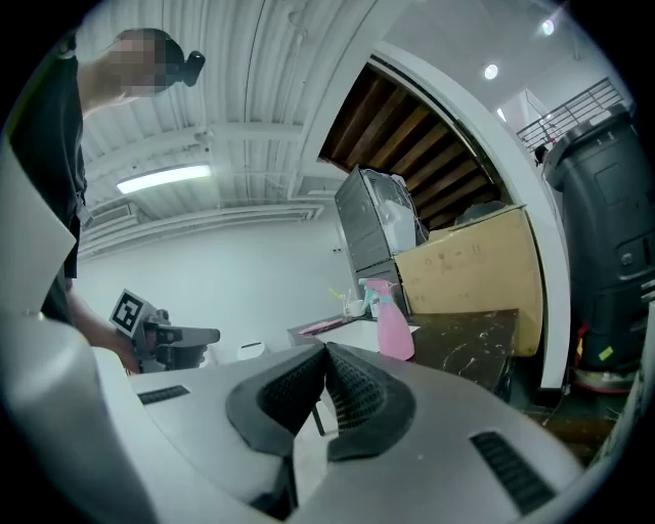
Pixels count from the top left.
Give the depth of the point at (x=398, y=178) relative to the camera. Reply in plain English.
It's roughly 1.39 metres from the lens.
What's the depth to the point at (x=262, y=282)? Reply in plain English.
That's 2.48 metres.
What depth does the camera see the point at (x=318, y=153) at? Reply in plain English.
The camera is 1.71 metres from the point at (x=318, y=153).
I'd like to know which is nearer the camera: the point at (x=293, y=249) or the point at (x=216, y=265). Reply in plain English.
The point at (x=216, y=265) sits closer.
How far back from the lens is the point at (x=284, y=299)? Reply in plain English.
Close to 2.55 metres.
